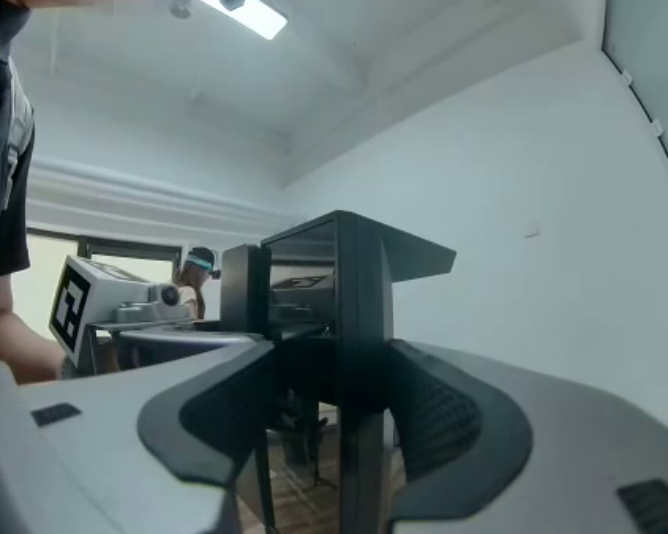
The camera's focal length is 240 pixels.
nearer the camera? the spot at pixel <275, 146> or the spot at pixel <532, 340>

the spot at pixel <532, 340>

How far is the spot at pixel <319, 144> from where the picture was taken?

2.36 metres

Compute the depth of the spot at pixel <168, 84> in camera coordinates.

1.66 metres

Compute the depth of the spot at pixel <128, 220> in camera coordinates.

1.66 metres

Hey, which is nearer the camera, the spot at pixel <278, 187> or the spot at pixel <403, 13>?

the spot at pixel <403, 13>

